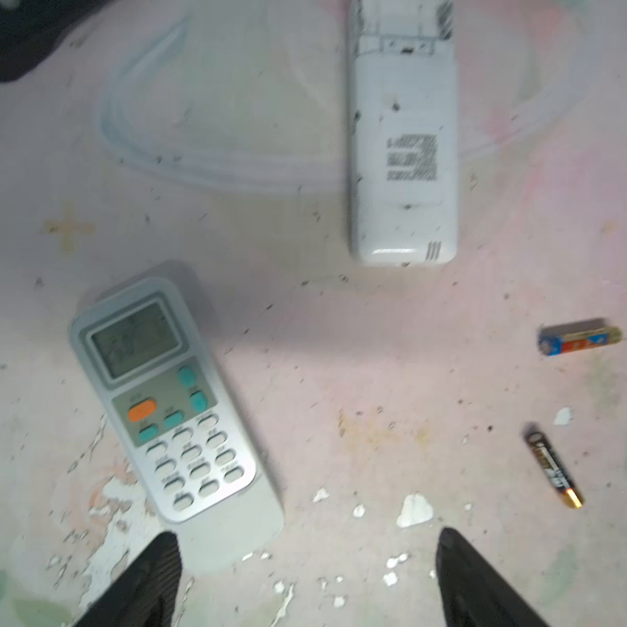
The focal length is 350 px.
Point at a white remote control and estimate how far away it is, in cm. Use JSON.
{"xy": [138, 345], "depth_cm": 16.8}
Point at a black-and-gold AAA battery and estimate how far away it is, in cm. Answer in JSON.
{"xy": [538, 442], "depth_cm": 19.6}
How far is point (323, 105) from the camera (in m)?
0.19
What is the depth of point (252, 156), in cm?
18.6
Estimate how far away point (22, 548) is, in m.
0.18
